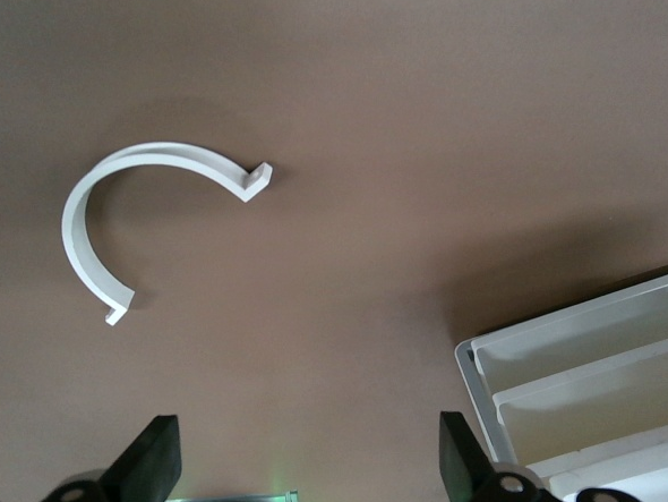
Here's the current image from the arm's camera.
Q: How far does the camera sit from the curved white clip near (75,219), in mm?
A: 330 mm
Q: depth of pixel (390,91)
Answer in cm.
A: 31.1 cm
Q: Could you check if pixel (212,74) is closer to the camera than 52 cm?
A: yep
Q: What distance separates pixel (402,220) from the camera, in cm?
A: 37.1 cm
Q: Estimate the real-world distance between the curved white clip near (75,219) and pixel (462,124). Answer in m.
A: 0.300 m
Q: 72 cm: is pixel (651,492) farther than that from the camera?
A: nope
